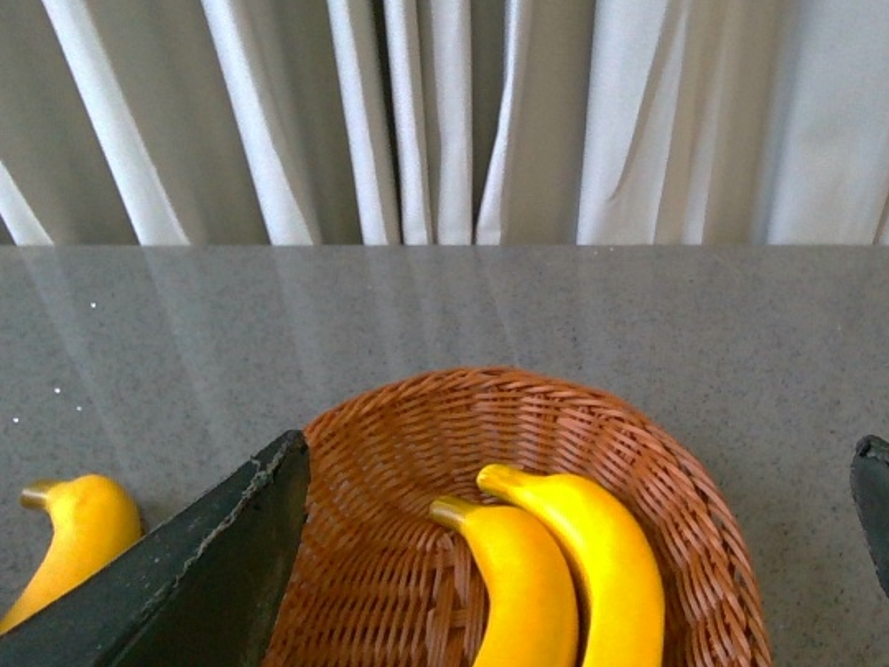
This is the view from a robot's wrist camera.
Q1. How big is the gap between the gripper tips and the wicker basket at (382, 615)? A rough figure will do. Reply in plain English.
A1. The wicker basket is located 0.26 metres from the end effector's fingertips.

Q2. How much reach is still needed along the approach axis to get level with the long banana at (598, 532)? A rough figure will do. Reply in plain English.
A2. The remaining forward travel before the fingers are even with the long banana at (598, 532) is 0.13 metres.

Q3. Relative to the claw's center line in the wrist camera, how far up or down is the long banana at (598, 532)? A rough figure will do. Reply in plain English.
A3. In end-effector coordinates, the vertical delta from the gripper's pointing axis to the long banana at (598, 532) is 0.17 metres down.

